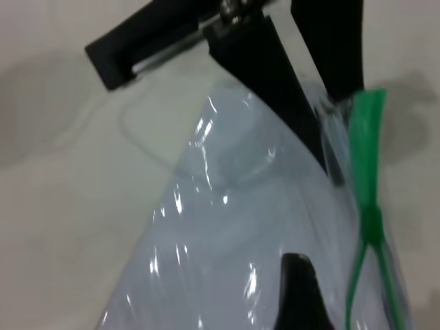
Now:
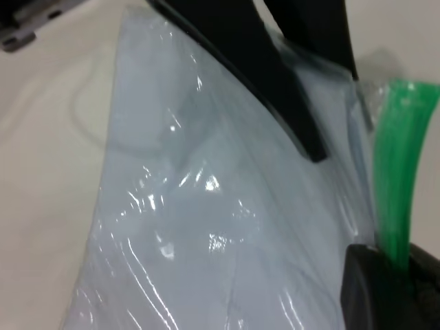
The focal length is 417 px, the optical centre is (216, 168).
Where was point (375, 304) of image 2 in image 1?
on the gripper
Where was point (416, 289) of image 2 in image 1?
on the gripper
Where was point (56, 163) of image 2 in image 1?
[122, 185]
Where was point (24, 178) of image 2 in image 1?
[92, 197]
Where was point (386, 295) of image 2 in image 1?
on the gripper
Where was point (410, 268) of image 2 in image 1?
on the gripper
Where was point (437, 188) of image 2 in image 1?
out of view
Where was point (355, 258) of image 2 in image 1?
on the gripper
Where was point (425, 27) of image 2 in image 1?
out of view
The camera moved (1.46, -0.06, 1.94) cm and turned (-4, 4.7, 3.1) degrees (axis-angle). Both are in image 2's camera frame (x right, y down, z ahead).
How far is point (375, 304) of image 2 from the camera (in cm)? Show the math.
In image 1: it moves with the camera, so can't triangulate
Estimated depth: about 9.7 cm
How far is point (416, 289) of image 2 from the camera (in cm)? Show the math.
In image 1: it moves with the camera, so can't triangulate
Estimated depth: about 10.2 cm
